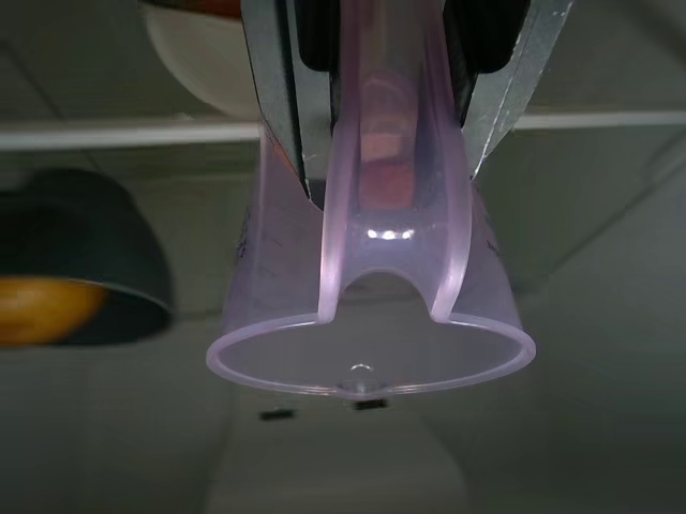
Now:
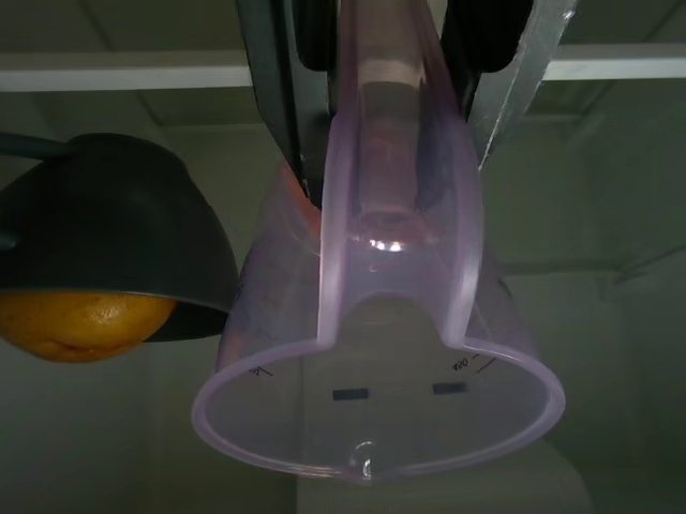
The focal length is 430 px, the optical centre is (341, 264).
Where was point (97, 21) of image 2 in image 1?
[35, 85]
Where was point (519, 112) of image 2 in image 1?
on the gripper
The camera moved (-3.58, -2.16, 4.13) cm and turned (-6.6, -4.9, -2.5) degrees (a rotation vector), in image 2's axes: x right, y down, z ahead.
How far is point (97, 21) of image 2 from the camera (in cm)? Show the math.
Match in image 1: (35, 85)
Lens distortion: small
Corrected for the turn = (35, 85) rotated by (6.6, 4.9, 2.5) degrees = (81, 23)
Disparity in x = 81 − 97 = -16 px
Pixels from centre = 81 − 341 = -260 px
Depth = (focal length × move right − pixels from centre × move ahead) ÷ disparity = (430 × (-3.58) − (-260) × 4.13) ÷ (-16) = (-1539.4 − (-1073.8)) ÷ (-16) = -465.6 ÷ (-16) = 29.1 cm
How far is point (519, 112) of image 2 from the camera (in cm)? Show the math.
Match in image 1: it moves with the camera, so can't triangulate
Depth by eye ≈ 6.8 cm
